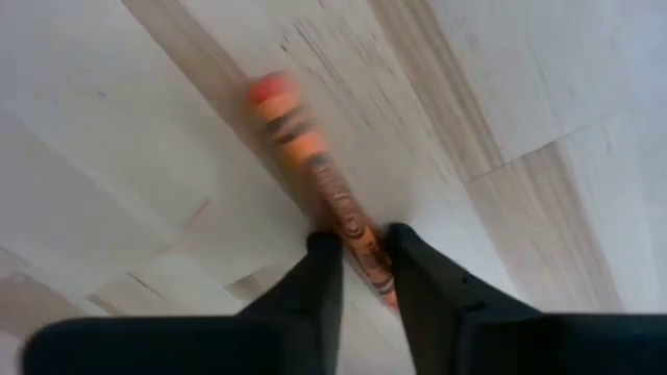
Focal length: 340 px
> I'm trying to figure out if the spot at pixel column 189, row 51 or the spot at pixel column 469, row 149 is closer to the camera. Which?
The spot at pixel column 189, row 51
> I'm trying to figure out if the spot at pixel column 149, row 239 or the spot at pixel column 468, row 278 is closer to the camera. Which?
The spot at pixel column 468, row 278
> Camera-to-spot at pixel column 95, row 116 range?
8.0 cm
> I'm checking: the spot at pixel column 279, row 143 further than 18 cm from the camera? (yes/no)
No
